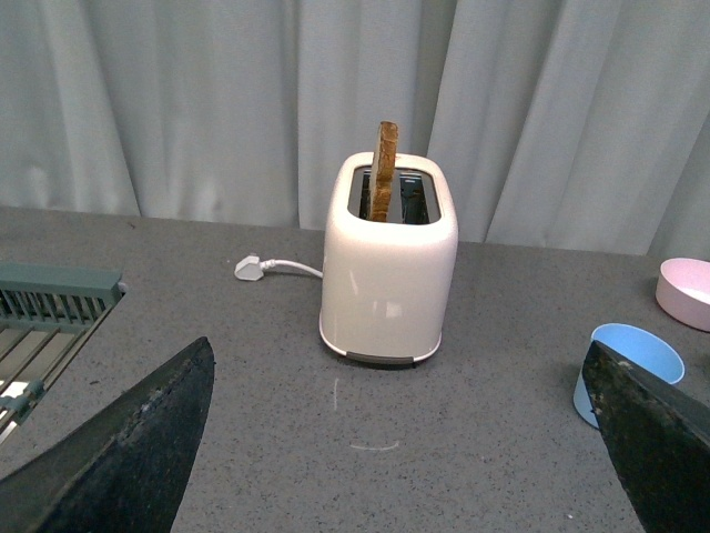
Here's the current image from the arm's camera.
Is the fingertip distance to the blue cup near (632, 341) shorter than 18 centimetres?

No.

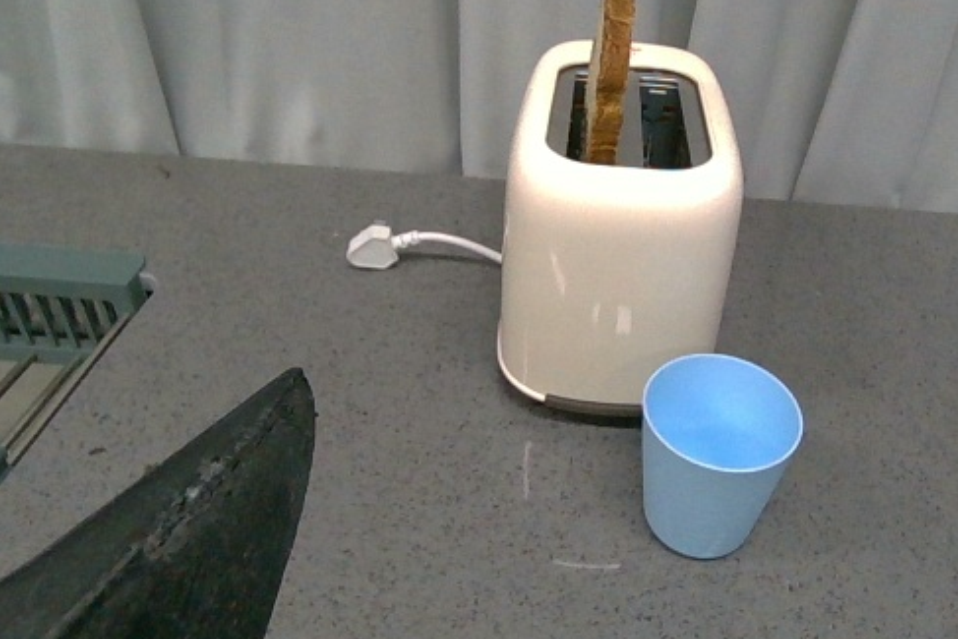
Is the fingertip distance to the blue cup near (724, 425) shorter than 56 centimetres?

Yes.

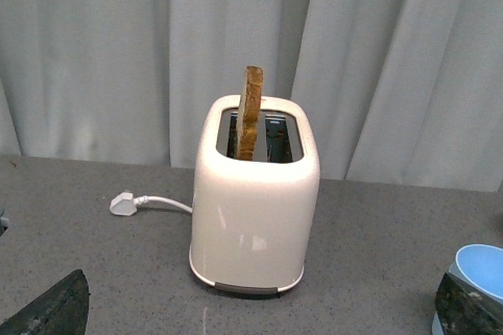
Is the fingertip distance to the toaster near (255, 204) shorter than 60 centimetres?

Yes.

